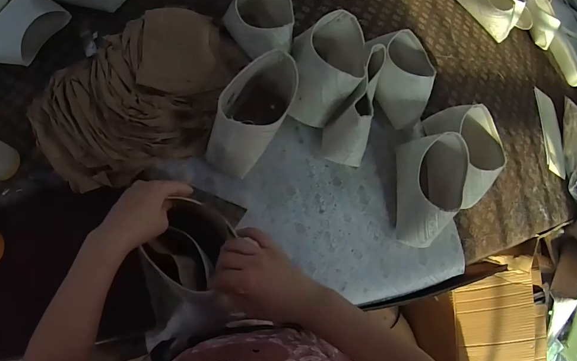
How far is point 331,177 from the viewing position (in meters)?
0.707

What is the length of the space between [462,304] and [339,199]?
59.6 cm

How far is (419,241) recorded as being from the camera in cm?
63.7

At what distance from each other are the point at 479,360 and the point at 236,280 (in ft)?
3.009

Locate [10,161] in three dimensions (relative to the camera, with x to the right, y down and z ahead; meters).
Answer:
(-0.508, -0.061, 0.544)

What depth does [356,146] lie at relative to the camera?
62.4cm

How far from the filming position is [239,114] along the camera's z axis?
2.217ft

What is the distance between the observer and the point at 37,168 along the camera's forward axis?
576 millimetres

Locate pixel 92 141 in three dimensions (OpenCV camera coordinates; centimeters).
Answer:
(-31.3, -7.4, 53.8)

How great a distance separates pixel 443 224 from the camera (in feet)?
1.908

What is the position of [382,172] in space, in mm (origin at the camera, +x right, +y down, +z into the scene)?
(193, -22, 737)

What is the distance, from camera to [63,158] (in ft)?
1.797

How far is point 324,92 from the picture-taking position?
0.601 meters

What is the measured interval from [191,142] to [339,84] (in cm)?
27.1

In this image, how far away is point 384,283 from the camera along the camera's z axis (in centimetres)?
66.4
